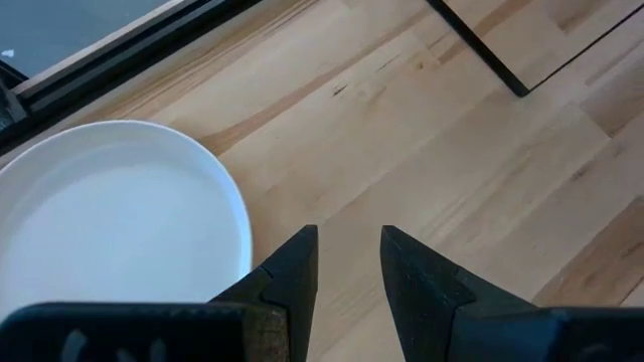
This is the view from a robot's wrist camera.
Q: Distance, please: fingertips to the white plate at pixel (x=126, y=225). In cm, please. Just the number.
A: 19.2
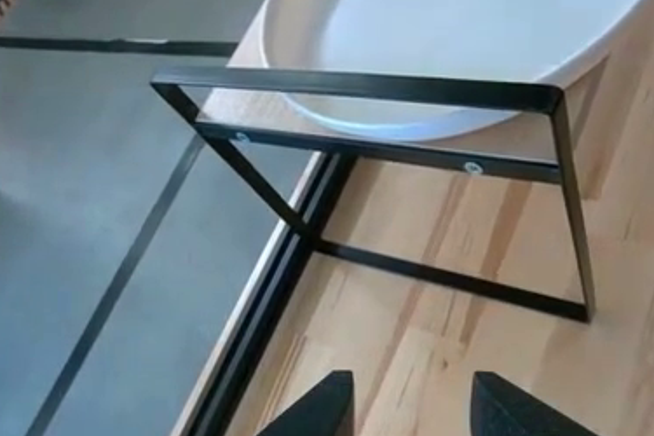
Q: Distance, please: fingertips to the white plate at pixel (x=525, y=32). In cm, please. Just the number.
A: 18.8
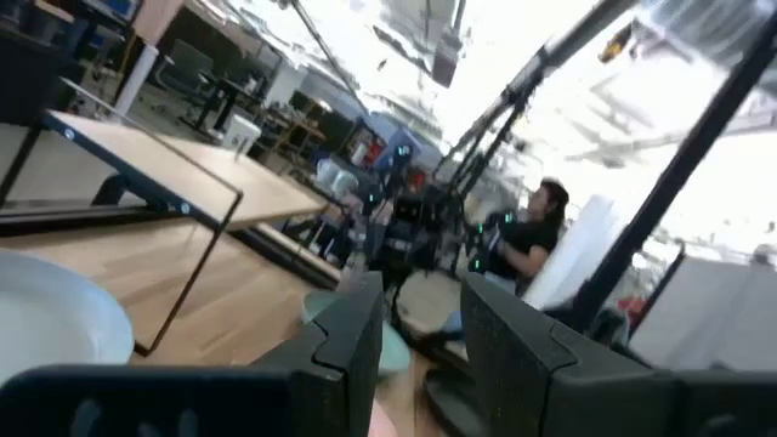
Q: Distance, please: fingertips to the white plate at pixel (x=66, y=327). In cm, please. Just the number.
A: 38.7
